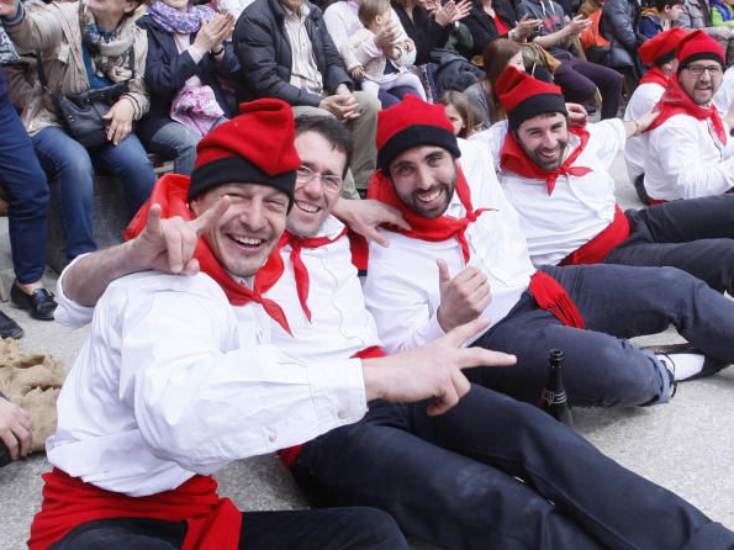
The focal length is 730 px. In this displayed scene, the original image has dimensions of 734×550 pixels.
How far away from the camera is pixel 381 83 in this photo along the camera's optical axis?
5.17m

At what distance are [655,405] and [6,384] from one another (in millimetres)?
2426

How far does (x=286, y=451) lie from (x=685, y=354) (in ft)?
5.30

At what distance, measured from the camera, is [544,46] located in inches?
266

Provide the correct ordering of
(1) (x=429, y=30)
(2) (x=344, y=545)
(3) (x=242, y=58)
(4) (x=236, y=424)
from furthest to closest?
(1) (x=429, y=30)
(3) (x=242, y=58)
(2) (x=344, y=545)
(4) (x=236, y=424)

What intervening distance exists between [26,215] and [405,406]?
7.71 ft

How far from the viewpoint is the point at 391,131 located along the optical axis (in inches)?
100

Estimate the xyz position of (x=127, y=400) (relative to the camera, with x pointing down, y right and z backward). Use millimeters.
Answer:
(261, -500, -1564)

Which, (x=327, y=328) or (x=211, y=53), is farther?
(x=211, y=53)

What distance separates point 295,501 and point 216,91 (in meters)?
3.07

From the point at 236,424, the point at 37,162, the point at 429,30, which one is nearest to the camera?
the point at 236,424

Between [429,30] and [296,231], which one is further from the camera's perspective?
[429,30]

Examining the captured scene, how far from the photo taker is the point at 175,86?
13.7 ft

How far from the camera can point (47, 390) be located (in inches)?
112

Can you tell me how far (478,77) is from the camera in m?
5.57

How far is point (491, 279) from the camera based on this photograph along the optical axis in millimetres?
2637

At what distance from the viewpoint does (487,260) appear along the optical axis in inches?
105

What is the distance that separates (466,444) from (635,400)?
0.74 m

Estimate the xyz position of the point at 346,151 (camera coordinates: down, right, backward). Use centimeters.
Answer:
(-42, -7, -244)

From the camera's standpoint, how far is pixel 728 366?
2950mm

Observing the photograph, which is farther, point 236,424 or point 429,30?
point 429,30

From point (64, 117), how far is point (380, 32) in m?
2.17

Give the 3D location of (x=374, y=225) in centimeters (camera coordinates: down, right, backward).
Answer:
(-18, 3, -255)
